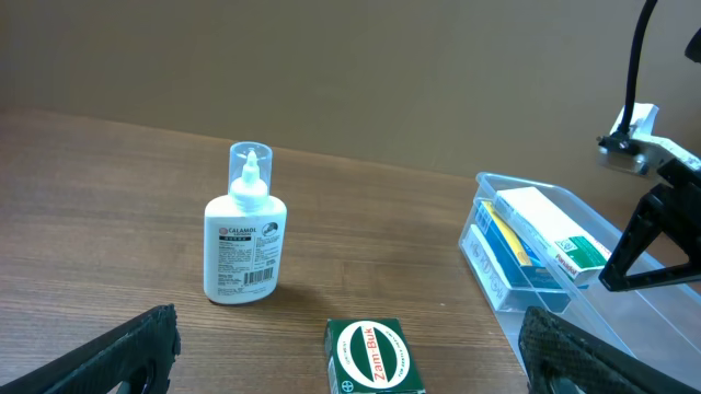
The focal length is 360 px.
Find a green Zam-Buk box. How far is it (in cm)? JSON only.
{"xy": [370, 360], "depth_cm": 26.0}
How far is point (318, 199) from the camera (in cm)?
49.3
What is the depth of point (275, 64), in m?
0.544
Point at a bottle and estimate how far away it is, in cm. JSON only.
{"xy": [244, 213], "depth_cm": 26.3}
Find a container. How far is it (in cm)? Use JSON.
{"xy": [646, 321], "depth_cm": 33.4}
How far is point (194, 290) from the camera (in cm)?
31.4
